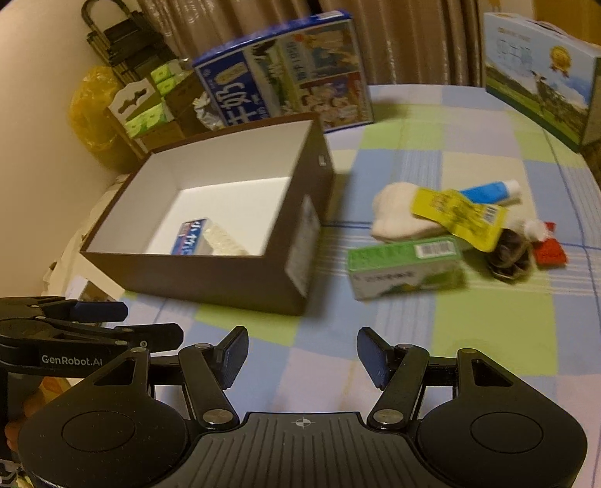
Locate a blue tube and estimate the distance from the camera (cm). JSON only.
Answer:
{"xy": [490, 191], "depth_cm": 32.6}

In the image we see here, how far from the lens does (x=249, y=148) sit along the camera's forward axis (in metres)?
0.451

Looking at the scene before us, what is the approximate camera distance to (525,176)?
1.130 ft

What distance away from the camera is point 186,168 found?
1.704ft

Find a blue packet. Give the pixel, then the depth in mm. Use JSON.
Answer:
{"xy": [189, 237], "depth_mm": 421}

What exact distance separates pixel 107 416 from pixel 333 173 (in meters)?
0.436

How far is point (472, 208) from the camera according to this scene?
0.936 ft

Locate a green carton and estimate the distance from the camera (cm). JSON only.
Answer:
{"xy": [404, 267], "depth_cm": 26.7}

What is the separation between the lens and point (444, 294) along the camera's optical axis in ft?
0.947

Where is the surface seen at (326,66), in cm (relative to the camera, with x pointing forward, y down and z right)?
(43.2, -30.6, 4.4)

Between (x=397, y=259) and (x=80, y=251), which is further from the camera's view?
(x=80, y=251)

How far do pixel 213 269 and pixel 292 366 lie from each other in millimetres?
132

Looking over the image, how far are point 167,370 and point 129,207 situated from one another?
1.552 ft

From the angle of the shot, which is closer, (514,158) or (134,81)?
(514,158)

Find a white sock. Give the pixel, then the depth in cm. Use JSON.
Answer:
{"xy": [397, 216], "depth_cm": 30.6}

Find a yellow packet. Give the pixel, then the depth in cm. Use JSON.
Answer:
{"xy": [459, 214], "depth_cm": 27.8}

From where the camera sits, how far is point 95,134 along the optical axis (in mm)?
1233

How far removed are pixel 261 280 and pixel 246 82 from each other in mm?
373

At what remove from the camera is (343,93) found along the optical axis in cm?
47.4

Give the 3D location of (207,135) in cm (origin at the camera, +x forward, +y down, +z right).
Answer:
(44.7, -18.3, -15.5)

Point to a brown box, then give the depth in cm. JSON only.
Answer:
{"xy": [210, 282], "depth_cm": 30.6}

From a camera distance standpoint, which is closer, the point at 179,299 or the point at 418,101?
the point at 179,299

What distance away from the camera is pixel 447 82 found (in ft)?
3.925
